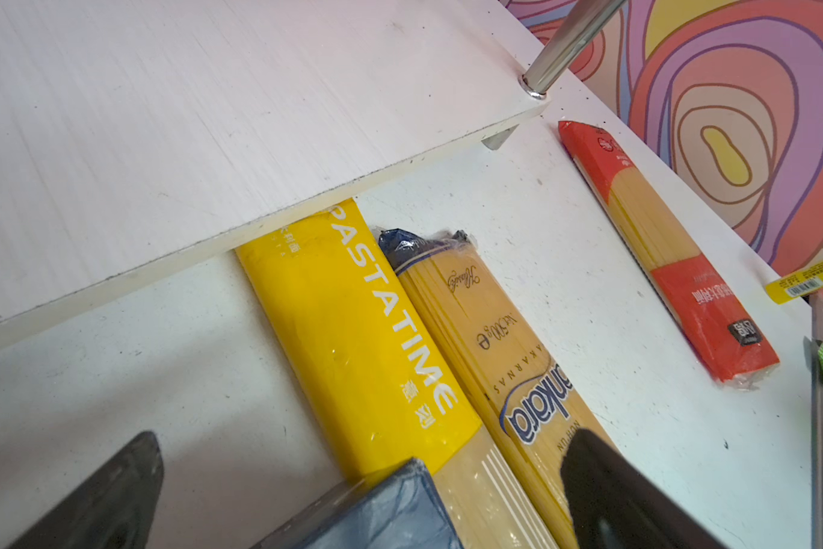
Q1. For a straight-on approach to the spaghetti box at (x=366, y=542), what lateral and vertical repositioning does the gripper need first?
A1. right by 0.3 cm, then down by 4.2 cm

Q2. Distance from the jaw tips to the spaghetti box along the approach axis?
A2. around 0.5 cm

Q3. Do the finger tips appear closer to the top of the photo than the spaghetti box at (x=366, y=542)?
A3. yes

